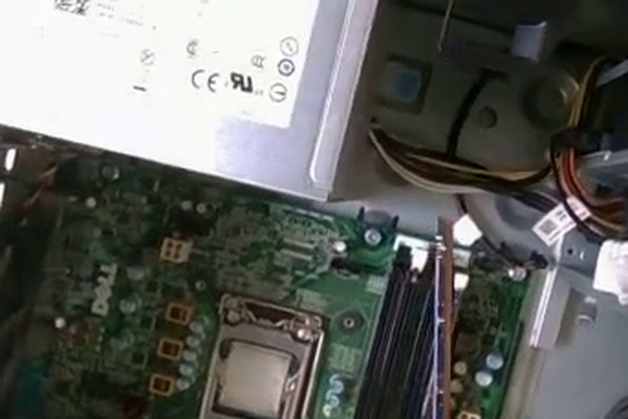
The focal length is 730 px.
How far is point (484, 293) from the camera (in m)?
0.356
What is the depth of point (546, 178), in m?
0.354
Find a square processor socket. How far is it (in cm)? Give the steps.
Position in the image: (264, 363)
Endpoints: (211, 364), (314, 383)
Size in the image = √((314 − 211)² + (383 − 364)²) = 105 px
Actual size ≈ 5.1 cm
Depth = focal length × actual size ÷ size in the image = 730 × 5.1 ÷ 105 = 35.5 cm
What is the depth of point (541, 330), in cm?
36.2
